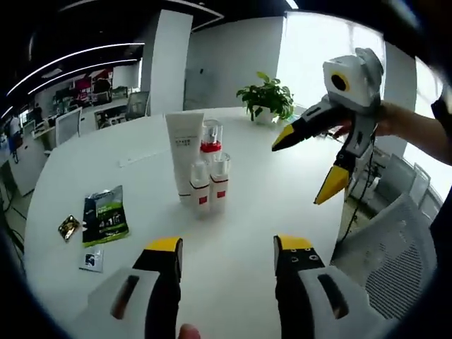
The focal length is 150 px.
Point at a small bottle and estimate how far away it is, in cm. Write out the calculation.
Location: (200, 181)
Endpoints: (191, 188), (209, 188)
Size in the image = 209 - 191 = 18 px
Real size ≈ 2.9 cm
Distance = focal length × real size / size in the image = 150 × 2.9 / 18 = 24.2 cm
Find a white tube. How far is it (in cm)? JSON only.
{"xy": [184, 126], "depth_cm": 21.3}
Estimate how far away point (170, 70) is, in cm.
218.3
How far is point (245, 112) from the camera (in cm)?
128.8
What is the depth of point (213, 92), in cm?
290.7
